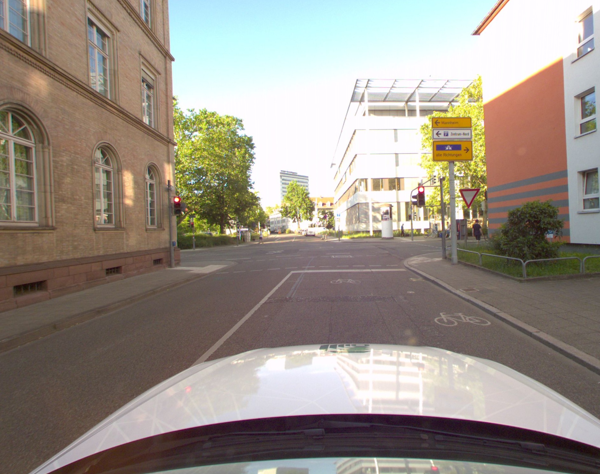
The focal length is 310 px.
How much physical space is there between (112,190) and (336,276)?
8.38 meters

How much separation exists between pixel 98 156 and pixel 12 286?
505cm

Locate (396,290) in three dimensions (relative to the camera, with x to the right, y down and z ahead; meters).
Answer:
(2.44, 1.31, 7.39)

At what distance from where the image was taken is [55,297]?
8.69 meters

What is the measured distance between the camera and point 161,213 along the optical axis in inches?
581

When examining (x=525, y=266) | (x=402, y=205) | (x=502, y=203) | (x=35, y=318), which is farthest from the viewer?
(x=402, y=205)

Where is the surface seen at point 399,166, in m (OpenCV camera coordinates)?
(15.78, -10.90, 45.65)

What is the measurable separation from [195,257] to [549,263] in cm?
1989

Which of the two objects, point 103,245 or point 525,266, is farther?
point 103,245

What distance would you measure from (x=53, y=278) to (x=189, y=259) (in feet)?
38.9

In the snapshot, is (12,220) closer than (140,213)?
Yes

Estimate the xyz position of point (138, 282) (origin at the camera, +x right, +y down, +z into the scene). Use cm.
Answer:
(-507, 144, 1074)

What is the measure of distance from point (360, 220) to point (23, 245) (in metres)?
41.5

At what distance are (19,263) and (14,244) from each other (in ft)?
1.42

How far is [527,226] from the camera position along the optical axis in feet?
26.0

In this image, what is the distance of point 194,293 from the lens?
8833 millimetres

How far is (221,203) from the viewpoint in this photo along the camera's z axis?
4371 centimetres

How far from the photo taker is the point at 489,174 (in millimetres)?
15506

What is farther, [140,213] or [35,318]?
[140,213]

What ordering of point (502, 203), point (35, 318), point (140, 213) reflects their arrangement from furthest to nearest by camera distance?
point (502, 203)
point (140, 213)
point (35, 318)

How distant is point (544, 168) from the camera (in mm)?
11501

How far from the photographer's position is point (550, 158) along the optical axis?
1116 centimetres

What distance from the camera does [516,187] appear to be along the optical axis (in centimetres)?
1338
